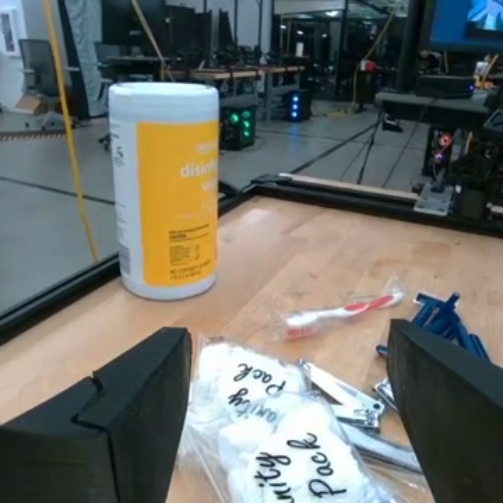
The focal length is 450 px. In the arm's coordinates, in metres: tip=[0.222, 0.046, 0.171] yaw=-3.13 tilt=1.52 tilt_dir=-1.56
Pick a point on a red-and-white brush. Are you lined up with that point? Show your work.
Red-and-white brush: at (347, 310)
Spot straight below the gripper: below the image
Error right in the image ≈ 0.103 m
Error up in the image ≈ 0.323 m
Image right, in the arm's axes = (cos(yaw), sin(yaw)) = (cos(-3.13), sin(-3.13)) = (-1.000, -0.012)
Image up, in the arm's axes = (-sin(yaw), cos(yaw)) = (0.012, -1.000)
Move = error right · image right + error up · image up = 0.103 · (-1.000, -0.012) + 0.323 · (0.012, -1.000) = (-0.099, -0.324) m
Target = tip + move = (0.222, 0.046) + (-0.099, -0.324) = (0.123, -0.278) m
Distance to move = √((-0.099)² + (-0.324)²) = 0.339 m
Lined up (within 0.02 m)? 0.339 ≥ 0.02, so no
